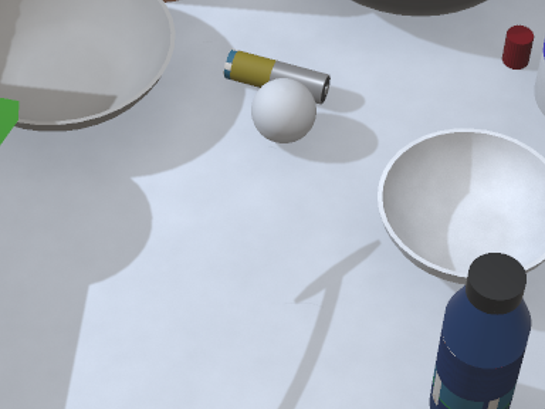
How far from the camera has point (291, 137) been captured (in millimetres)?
908

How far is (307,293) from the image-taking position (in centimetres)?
85.4

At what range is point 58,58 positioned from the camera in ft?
3.187

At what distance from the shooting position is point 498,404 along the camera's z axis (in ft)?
2.510

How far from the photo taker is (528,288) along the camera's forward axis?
0.856 metres

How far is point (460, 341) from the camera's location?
72.5cm
